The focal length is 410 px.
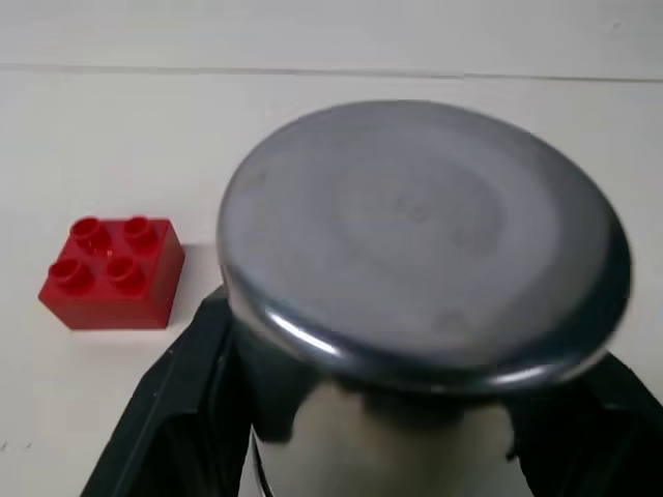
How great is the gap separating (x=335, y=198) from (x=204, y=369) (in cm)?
3.2

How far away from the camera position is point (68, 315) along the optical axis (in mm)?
124

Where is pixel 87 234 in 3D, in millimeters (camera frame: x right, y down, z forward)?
(-73, -4, 125)

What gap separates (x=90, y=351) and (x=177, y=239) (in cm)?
4.4

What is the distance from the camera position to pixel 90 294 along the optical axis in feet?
0.39

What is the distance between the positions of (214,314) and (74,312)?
7.9 centimetres

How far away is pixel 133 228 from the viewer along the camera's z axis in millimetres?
130

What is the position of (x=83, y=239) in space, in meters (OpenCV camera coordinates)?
(-0.074, -0.003, 0.124)

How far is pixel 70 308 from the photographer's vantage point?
122 millimetres

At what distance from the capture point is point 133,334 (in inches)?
5.17

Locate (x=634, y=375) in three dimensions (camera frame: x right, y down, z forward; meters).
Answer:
(0.050, 0.021, 0.066)

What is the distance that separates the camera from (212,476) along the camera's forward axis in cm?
6.4

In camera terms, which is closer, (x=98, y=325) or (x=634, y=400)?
(x=634, y=400)

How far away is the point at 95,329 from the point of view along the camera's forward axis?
5.17 inches

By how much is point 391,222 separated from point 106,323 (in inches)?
4.30

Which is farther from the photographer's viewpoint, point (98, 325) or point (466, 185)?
point (98, 325)

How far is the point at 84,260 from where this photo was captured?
125 mm

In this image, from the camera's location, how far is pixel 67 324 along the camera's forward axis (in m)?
0.13

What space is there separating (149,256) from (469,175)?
0.330ft

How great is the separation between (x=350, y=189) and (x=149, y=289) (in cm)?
8.5
